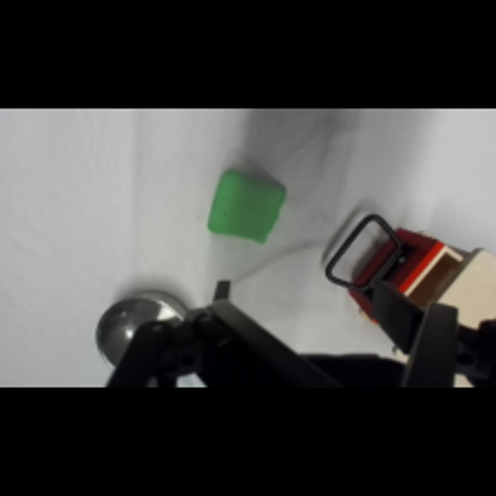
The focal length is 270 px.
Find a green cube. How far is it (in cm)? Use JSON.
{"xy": [244, 207], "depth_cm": 33.9}
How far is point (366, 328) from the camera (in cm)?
43.9
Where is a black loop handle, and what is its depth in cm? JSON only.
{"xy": [399, 251], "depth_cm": 36.1}
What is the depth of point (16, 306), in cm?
41.9
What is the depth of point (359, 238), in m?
0.398
